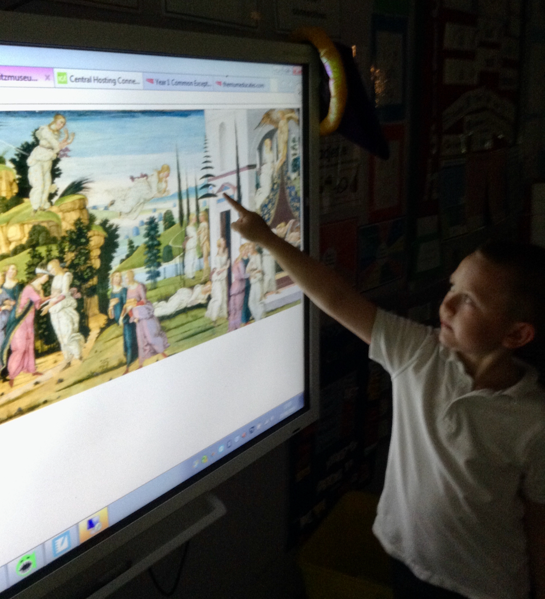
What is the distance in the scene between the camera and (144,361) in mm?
767

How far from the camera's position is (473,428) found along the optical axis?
2.99 ft

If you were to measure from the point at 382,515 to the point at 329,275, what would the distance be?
1.55 feet

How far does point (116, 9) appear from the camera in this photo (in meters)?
0.79

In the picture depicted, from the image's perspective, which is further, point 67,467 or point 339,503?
point 339,503

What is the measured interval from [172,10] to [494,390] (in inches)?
31.0

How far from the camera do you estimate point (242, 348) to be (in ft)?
3.05

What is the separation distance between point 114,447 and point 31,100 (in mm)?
438

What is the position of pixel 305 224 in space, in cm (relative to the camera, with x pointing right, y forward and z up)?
(6, 102, 14)

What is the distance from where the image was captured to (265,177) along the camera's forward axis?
915mm

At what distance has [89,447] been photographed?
72cm

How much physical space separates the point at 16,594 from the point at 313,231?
2.33ft

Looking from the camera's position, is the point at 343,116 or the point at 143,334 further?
the point at 343,116

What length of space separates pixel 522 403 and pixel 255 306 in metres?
0.45

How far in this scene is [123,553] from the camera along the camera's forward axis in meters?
0.84

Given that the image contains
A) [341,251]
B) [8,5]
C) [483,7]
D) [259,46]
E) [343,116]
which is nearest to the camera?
[8,5]

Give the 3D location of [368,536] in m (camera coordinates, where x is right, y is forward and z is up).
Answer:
(0.25, 1.44, -0.61)

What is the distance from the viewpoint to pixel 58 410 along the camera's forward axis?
0.67 m

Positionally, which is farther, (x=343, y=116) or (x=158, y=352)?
(x=343, y=116)

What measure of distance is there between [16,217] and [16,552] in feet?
1.30

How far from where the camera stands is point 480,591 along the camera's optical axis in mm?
937

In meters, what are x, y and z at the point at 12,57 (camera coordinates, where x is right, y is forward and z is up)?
(-0.27, 0.58, 0.25)

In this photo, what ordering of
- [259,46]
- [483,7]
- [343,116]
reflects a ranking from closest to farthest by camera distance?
[259,46], [343,116], [483,7]
